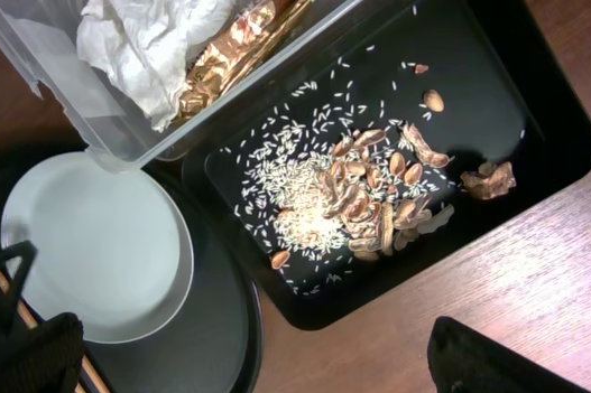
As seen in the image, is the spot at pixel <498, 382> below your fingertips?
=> yes
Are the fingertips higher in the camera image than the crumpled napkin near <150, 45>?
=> no
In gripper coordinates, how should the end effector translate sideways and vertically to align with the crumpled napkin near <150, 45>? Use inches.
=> left 3.0 inches / up 2.5 inches
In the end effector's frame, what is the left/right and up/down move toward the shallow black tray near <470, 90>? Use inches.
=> right 7.1 inches / up 1.2 inches
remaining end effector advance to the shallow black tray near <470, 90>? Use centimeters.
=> 24.4 centimeters
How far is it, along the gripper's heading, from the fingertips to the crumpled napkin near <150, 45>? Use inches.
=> 8.5 inches
